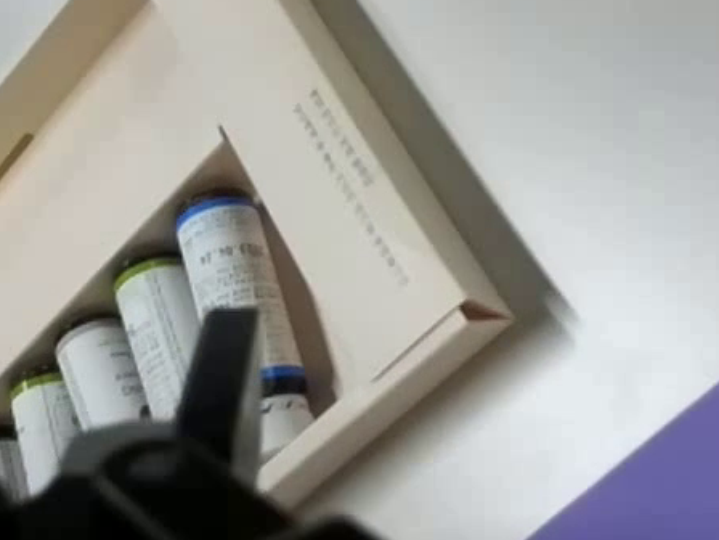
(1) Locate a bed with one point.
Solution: not found
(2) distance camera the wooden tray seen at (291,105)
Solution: 31.1 cm
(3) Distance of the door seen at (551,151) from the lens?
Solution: not visible
